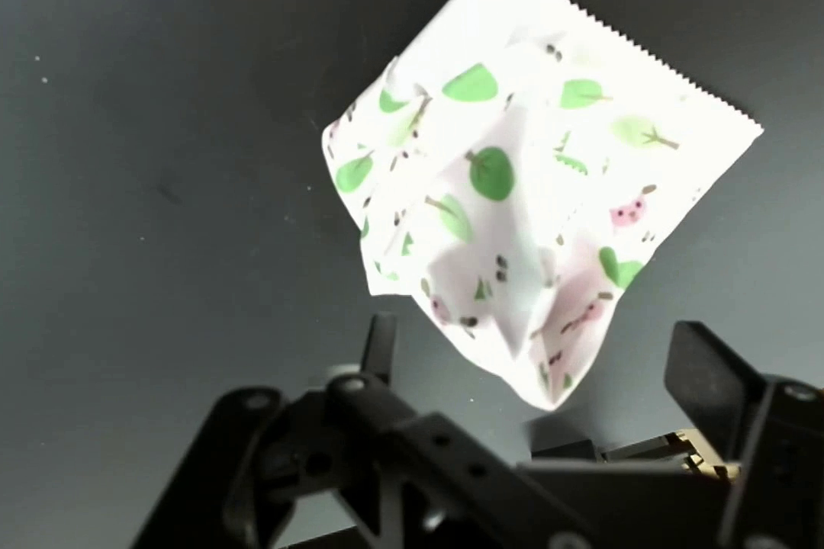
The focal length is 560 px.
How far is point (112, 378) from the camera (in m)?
0.31
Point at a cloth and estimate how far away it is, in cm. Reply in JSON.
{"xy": [526, 153], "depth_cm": 14.2}
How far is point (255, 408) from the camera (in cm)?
10.7
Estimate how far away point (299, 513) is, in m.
0.47
